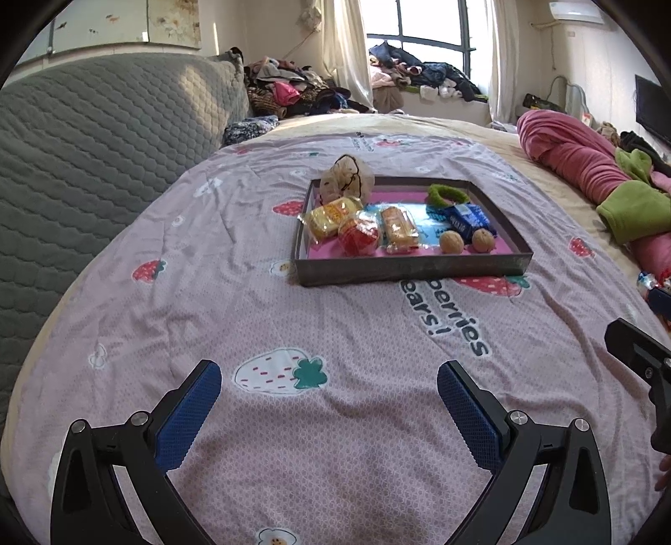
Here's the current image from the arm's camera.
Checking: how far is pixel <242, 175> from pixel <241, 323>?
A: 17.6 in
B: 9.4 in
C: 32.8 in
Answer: A
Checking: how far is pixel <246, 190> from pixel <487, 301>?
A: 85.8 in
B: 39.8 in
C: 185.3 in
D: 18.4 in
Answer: D
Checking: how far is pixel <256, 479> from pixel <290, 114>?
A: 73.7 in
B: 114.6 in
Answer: A
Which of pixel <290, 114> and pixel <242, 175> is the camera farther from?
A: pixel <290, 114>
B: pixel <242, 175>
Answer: A
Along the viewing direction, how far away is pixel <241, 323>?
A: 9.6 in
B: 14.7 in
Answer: A
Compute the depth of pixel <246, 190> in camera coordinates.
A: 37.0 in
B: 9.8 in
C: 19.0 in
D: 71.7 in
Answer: C
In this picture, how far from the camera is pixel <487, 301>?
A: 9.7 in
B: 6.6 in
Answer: A
